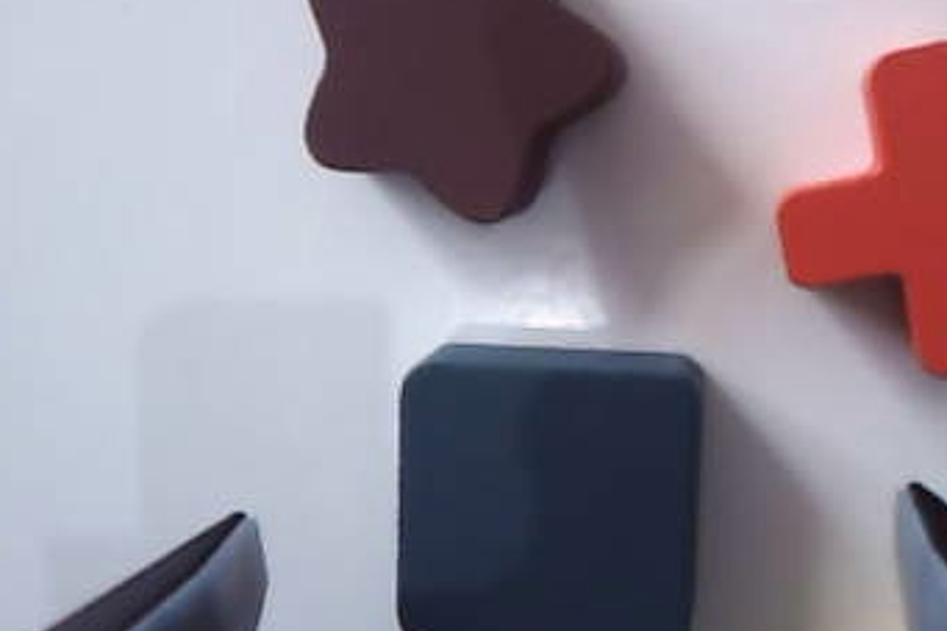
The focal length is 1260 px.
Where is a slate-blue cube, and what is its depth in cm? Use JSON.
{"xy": [551, 460], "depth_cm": 14.4}
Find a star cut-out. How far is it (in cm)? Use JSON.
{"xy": [456, 62], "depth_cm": 13.8}
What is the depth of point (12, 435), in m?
0.165
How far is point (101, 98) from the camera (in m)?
0.156
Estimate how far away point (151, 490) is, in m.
0.164
